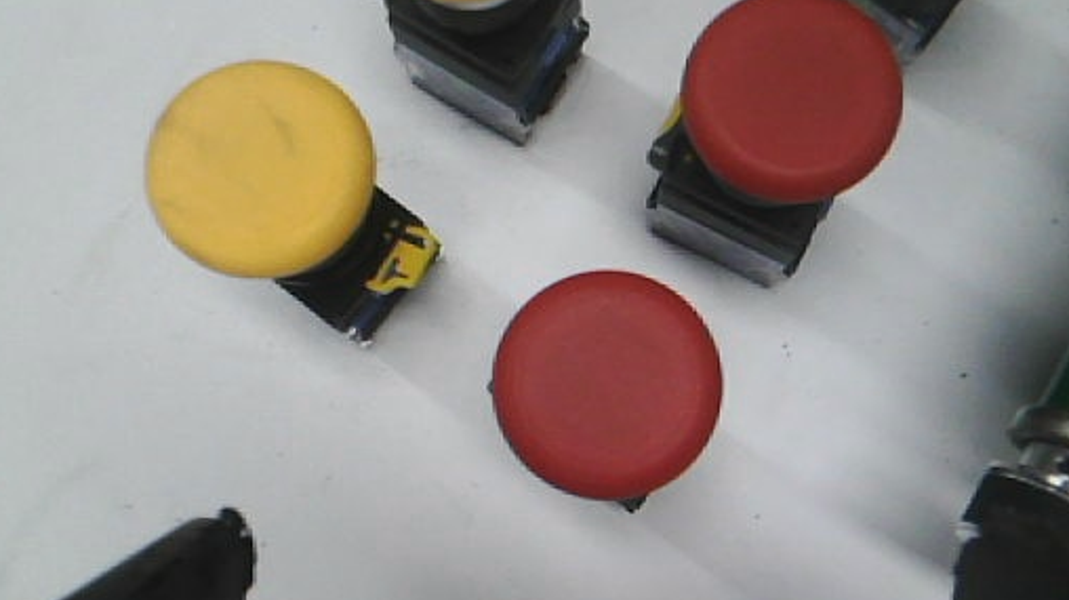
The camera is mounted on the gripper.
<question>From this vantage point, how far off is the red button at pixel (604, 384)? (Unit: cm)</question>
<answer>16.7 cm</answer>
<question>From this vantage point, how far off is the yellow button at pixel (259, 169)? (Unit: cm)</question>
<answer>17.2 cm</answer>
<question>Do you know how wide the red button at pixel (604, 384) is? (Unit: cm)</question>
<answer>3.7 cm</answer>
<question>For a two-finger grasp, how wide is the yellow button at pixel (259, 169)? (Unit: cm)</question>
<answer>3.6 cm</answer>
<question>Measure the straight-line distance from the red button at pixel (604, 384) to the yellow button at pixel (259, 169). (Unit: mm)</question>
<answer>67 mm</answer>
